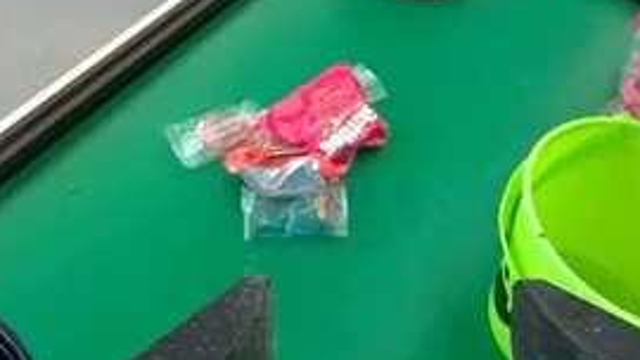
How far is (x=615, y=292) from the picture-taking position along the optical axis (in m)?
0.50

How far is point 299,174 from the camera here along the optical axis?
1.668ft

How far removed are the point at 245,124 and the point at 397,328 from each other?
18.0cm

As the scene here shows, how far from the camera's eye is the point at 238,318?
3.57 inches

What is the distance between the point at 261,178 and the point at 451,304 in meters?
0.15

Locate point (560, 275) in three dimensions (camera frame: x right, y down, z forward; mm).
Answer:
(118, 47, 376)

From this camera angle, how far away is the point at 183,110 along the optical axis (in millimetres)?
561

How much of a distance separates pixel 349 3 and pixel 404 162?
0.599 ft

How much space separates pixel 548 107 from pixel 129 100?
1.084 feet

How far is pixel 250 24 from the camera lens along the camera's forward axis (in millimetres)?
632

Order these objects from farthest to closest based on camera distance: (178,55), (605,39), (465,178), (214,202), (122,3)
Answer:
1. (122,3)
2. (605,39)
3. (178,55)
4. (465,178)
5. (214,202)

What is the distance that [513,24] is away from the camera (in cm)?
68.6

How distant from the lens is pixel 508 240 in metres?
0.42

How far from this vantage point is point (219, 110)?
1.855 ft

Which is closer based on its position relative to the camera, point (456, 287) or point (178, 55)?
point (456, 287)

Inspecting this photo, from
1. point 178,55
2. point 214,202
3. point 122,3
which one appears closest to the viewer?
point 214,202

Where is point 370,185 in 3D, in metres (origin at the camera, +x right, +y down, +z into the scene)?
(0.036, 0.004, 0.542)

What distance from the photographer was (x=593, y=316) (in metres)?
0.09

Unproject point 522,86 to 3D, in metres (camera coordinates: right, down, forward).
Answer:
(0.168, -0.077, 0.634)

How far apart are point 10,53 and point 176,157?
1372mm

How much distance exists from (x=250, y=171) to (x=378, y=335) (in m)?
0.13

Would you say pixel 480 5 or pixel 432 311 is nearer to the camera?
pixel 432 311

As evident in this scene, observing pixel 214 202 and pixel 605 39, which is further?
pixel 605 39
